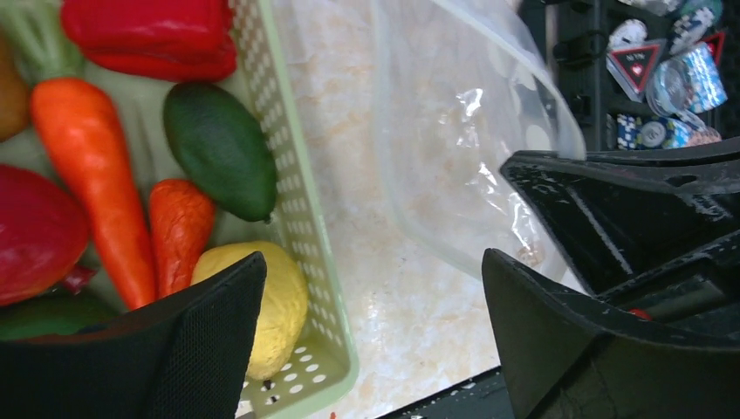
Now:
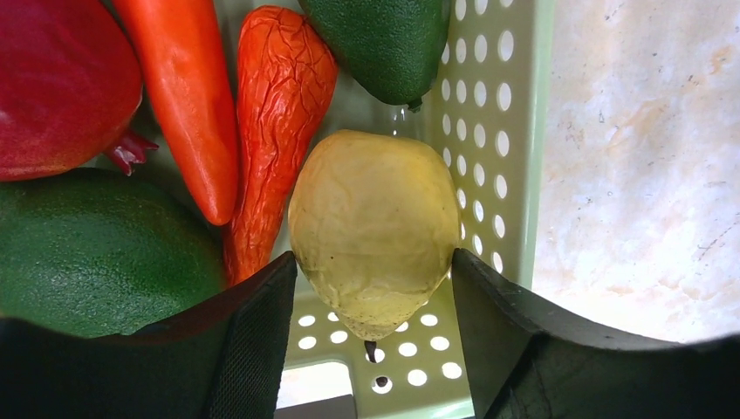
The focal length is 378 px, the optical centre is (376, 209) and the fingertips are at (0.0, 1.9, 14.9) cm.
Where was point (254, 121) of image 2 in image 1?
[163, 244]
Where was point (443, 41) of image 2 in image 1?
[274, 182]
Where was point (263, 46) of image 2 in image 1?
[165, 201]
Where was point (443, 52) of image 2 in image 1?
[277, 187]
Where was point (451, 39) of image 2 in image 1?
[279, 180]
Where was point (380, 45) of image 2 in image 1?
[235, 191]
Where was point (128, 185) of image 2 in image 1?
[79, 300]
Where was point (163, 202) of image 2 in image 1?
[105, 309]
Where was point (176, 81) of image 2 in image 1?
[111, 229]
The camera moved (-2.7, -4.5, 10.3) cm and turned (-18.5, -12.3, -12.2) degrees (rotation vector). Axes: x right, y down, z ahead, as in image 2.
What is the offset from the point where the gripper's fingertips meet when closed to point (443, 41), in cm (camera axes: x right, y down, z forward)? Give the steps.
In image 1: (274, 182)
Lens distortion: small
With the camera's turn undone = (274, 182) rotated by (18.5, 12.3, 12.2) degrees = (374, 41)
Disparity in x = 374 - 443 = -69 px
Pixels from centre = 374 - 376 = -2 px
Depth = (focal length * move right - pixels from centre * move ahead) / disparity = (378 * (-2.7) - (-2) * 10.3) / (-69) = (-1020.6 - (-20.6)) / (-69) = -1000 / (-69) = 14.5 cm
Right of the camera = (x - centre x) * depth / focal length = (443 - 376) * 14.5 / 378 = 2.6 cm
Down from the camera = (y - centre y) * depth / focal length = (41 - 209) * 14.5 / 378 = -6.4 cm
From the fingertips = (right, down, depth) - fingertips = (2.6, -6.4, 14.5) - (0.0, 1.9, 14.9) = (2.6, -8.3, -0.4) cm
Between the fingers? no
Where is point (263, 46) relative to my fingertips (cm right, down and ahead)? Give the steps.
In image 1: (165, 201)
Lens distortion: small
With the camera's turn undone = (165, 201) rotated by (18.5, 12.3, 12.2) degrees = (269, 44)
Disparity in x = 269 - 263 = 6 px, too small to triangulate
Depth ~ 13.4 cm
Right of the camera = (x - centre x) * depth / focal length = (263 - 376) * 13.4 / 378 = -4.0 cm
Down from the camera = (y - centre y) * depth / focal length = (46 - 209) * 13.4 / 378 = -5.8 cm
From the fingertips = (right, down, depth) - fingertips = (-4.0, -5.8, 13.4) - (0.0, 1.9, 14.9) = (-4.0, -7.7, -1.5) cm
Between the fingers? no
